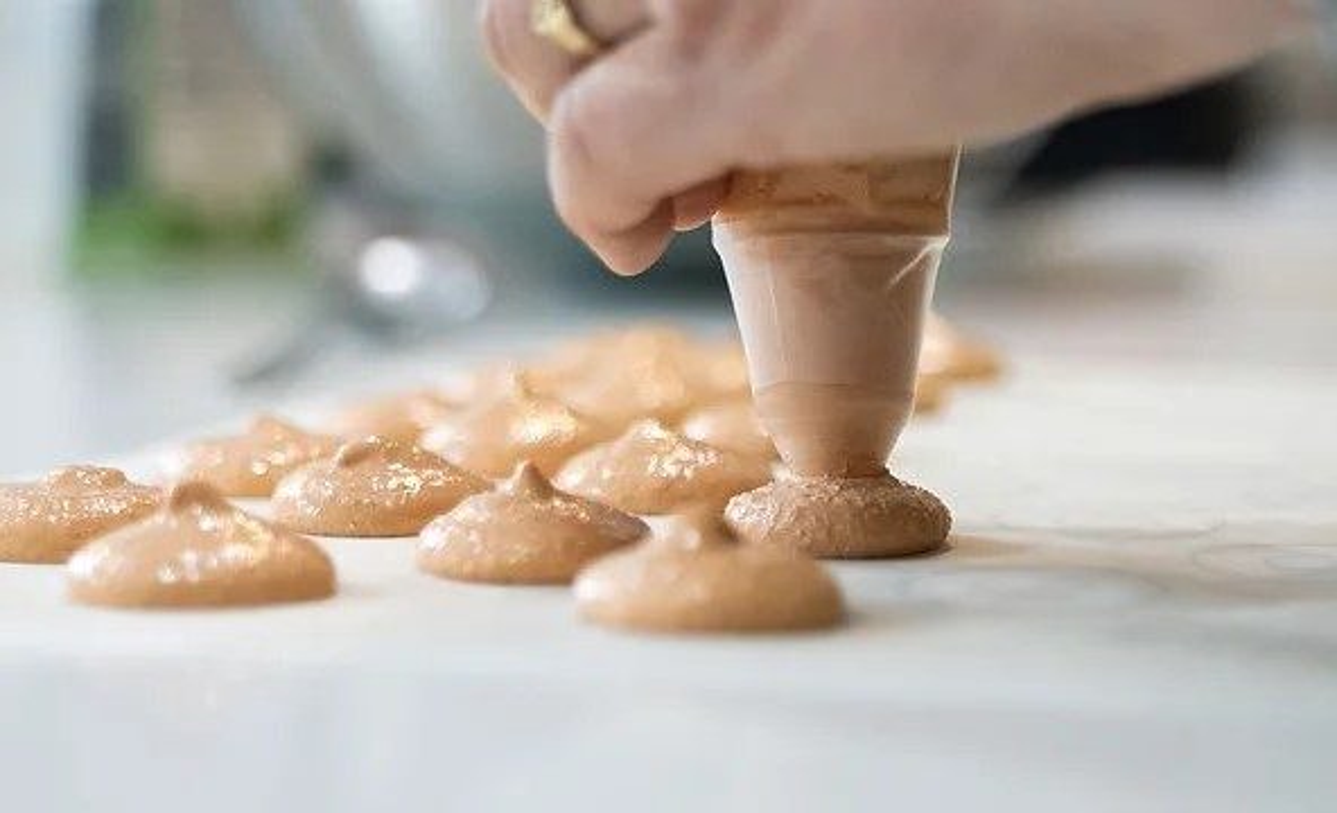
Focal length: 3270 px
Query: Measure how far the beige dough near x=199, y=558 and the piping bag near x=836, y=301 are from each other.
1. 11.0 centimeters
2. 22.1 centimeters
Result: 1
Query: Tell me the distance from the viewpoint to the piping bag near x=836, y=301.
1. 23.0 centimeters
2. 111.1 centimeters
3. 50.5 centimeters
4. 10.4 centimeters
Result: 3
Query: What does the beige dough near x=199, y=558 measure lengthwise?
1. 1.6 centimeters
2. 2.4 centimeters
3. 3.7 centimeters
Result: 3
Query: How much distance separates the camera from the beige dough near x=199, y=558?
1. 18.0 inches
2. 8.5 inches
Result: 1
